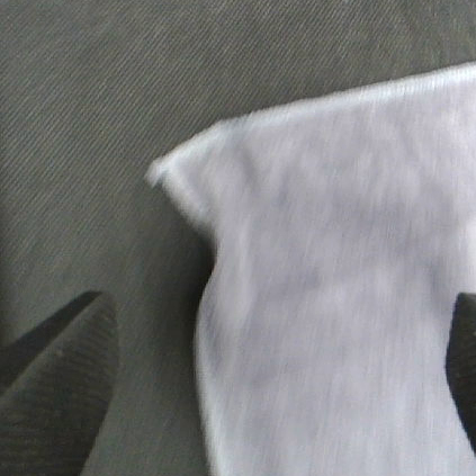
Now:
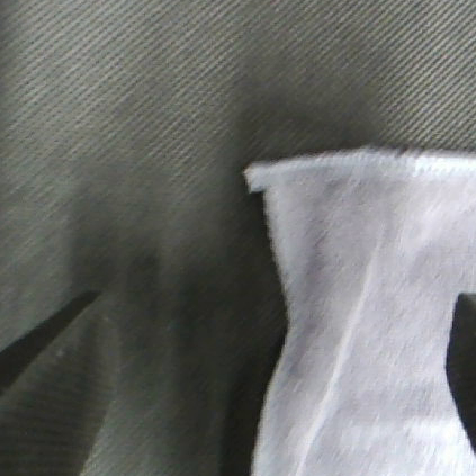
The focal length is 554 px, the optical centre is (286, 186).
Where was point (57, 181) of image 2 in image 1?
[33, 199]
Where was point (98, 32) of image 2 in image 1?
[39, 100]
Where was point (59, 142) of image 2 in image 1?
[28, 174]
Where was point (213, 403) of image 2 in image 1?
[170, 319]
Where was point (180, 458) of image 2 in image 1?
[156, 362]
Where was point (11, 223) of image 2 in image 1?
[9, 232]
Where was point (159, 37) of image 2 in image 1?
[78, 93]
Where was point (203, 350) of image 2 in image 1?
[154, 285]
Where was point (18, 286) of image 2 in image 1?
[21, 272]
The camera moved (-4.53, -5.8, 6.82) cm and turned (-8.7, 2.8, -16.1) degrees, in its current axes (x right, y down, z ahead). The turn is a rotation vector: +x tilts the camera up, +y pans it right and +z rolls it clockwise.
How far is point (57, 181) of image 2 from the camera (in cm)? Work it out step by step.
Same point in image 1: (33, 199)
Lens distortion: small
Corrected for the turn = (33, 199) rotated by (8.7, -2.8, 16.1) degrees = (14, 37)
Disparity in y = 37 - 181 = -144 px
Pixels from centre = 37 - 186 = -149 px
Depth = (focal length * move down - pixels from centre * move ahead) / disparity = (554 * (-5.8) - (-149) * 6.82) / (-144) = (-3213.2 - (-1016.18)) / (-144) = -2197.02 / (-144) = 15.3 cm
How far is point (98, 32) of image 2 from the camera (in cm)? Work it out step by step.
Same point in image 1: (39, 100)
Lens distortion: small
Corrected for the turn = (39, 100) rotated by (8.7, -2.8, 16.1) degrees = (42, -66)
Disparity in y = -66 - 32 = -98 px
Pixels from centre = -66 - 186 = -252 px
Depth = (focal length * move down - pixels from centre * move ahead) / disparity = (554 * (-5.8) - (-252) * 6.82) / (-98) = (-3213.2 - (-1718.64)) / (-98) = -1494.56 / (-98) = 15.3 cm
